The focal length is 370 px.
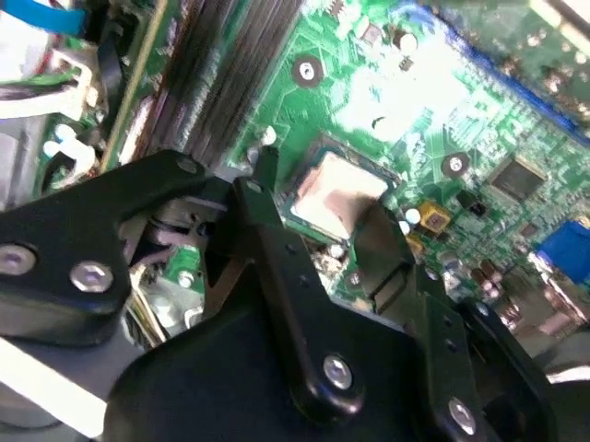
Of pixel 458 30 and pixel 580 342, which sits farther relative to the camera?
pixel 580 342

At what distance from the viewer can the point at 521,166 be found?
0.16 meters

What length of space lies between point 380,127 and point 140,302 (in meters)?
0.15

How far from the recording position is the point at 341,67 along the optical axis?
136 mm

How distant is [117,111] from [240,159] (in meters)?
0.06

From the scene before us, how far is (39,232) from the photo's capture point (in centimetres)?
6.6

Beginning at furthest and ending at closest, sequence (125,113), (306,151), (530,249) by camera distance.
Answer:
(530,249), (306,151), (125,113)

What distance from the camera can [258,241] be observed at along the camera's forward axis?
3.50 inches

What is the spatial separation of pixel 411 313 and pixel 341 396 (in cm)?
4.9

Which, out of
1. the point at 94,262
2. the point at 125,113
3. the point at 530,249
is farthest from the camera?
the point at 530,249

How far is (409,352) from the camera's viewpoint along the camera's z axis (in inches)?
3.45

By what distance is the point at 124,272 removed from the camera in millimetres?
68

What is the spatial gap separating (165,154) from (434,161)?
11.0cm

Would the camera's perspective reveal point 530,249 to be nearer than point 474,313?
No

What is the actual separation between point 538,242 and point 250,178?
151 millimetres

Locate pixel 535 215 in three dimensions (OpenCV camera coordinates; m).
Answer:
(0.115, -0.002, 0.172)

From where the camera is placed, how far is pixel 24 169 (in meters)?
0.16

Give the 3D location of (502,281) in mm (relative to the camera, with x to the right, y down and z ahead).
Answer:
(110, 33, 191)

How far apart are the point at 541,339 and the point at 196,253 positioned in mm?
162

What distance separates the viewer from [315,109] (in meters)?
0.14

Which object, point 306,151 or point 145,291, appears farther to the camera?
point 145,291

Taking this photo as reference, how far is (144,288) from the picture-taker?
0.655 ft

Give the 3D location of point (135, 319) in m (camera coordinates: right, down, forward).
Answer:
(-0.081, 0.052, 0.186)
